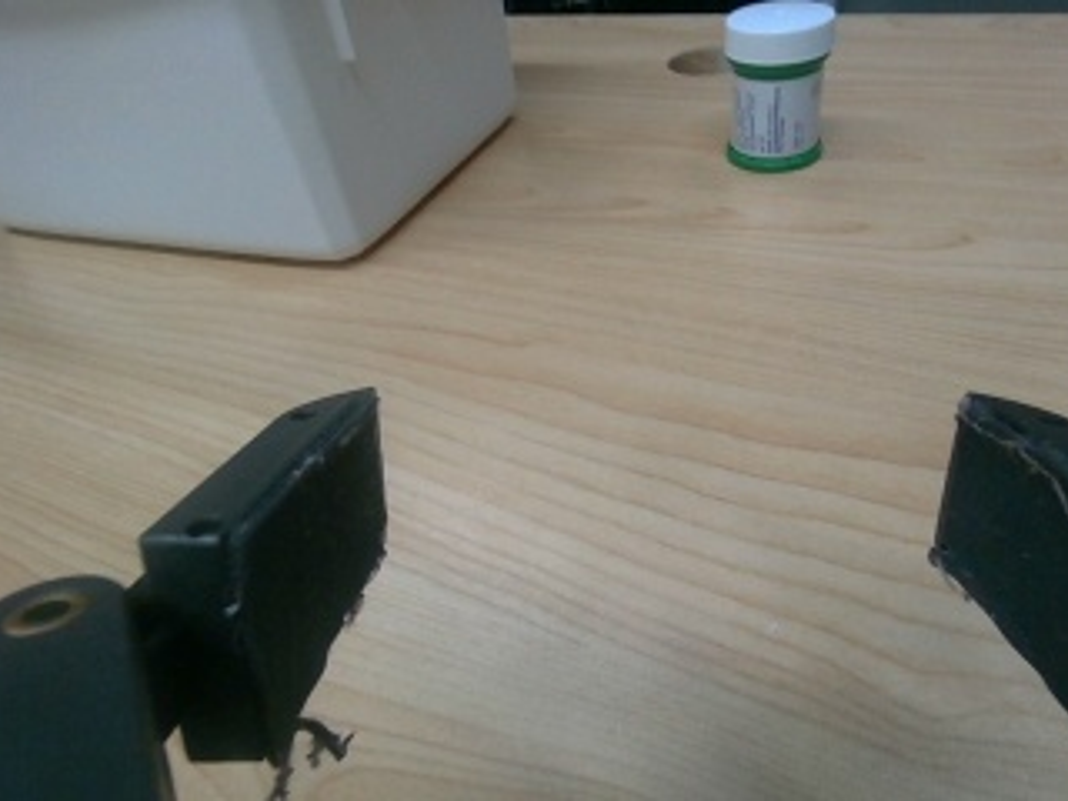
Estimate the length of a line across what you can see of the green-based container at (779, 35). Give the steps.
Real size ≈ 3.1 cm
Edges: (735, 86), (819, 86)
Apparent size = 819 - 735 = 84 px
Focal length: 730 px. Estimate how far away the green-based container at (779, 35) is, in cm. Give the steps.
Depth = focal length · real size / apparent size = 730 · 3.1 / 84 = 26.9 cm
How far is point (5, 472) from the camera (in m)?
0.21
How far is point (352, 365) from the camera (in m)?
0.23
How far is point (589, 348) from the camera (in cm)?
22.2
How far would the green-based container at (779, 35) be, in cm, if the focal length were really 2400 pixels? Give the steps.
Depth = focal length · real size / apparent size = 2400 · 3.1 / 84 = 88.6 cm
